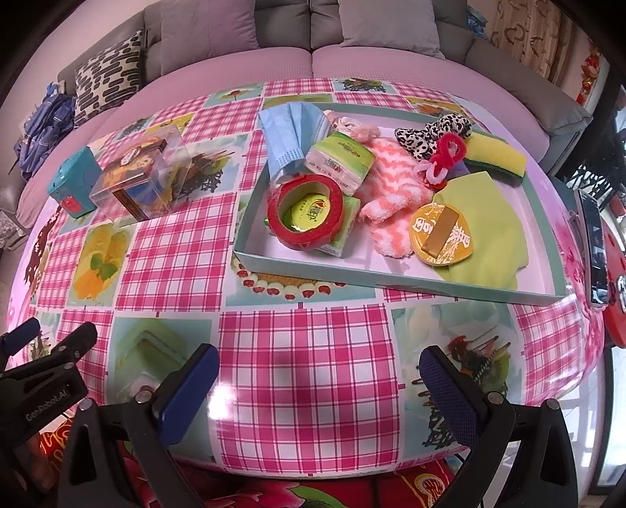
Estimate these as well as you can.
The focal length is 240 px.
How far does the camera sit from point <201, 293>, in mm? Format: JSON
Answer: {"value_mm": 178}
Which is the closer of the two, point <242, 402> or point <335, 122>? Format: JSON
Answer: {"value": "point <242, 402>"}
Depth-wise, point <171, 256> or point <323, 151>: which comes first? Format: JSON
Answer: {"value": "point <323, 151>"}
i need the depth for point <435, 381>
(Unit: mm) Format: JSON
Answer: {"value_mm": 84}
Point <283, 461> is how far from the camera, in mm? Format: JSON
Answer: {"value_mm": 124}
Judging from the image, how far is point <335, 122> from point <242, 402>, in mm? Format: JSON
Answer: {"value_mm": 284}
